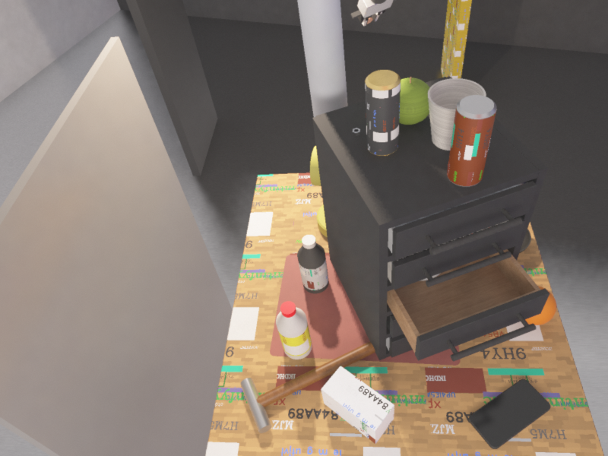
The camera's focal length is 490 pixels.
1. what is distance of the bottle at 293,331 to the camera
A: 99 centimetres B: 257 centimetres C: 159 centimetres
A
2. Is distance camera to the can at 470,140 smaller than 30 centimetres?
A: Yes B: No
B
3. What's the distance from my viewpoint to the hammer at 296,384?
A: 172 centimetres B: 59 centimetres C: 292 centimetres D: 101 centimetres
D
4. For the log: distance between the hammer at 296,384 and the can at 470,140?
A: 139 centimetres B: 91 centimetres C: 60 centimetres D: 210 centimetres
C
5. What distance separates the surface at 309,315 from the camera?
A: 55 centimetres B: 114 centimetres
B
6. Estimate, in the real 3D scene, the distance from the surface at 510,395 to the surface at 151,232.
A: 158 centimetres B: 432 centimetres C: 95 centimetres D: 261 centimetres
C
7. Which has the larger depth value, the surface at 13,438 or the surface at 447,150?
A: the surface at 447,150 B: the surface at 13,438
B
